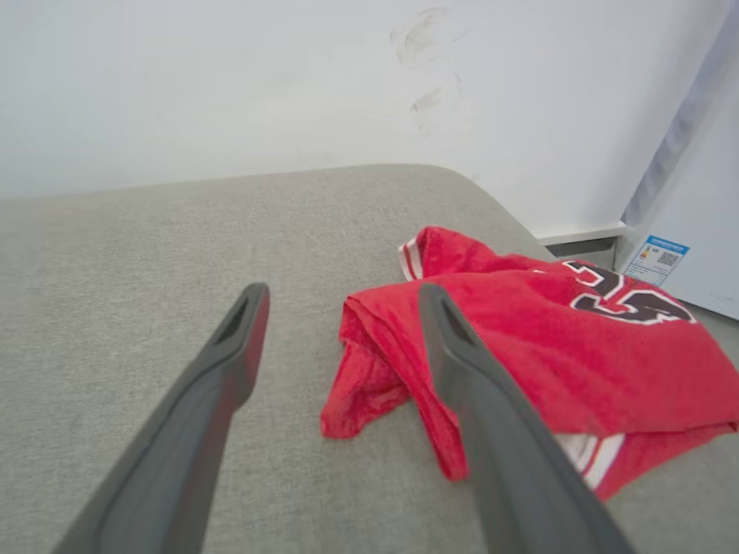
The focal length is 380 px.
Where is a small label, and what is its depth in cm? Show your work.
Position in the image: (656, 258)
Opposite edges: (641, 248), (671, 271)
Span in the image = √((671 − 641)² + (271 − 248)²) = 38 px
True span ≈ 8.0 cm
Distance from the camera = focal length × true span ÷ span in the image = 380 × 8.0 ÷ 38 = 80.0 cm
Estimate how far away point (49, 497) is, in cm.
16.8
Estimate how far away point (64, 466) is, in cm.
17.8
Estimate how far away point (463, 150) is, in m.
0.648
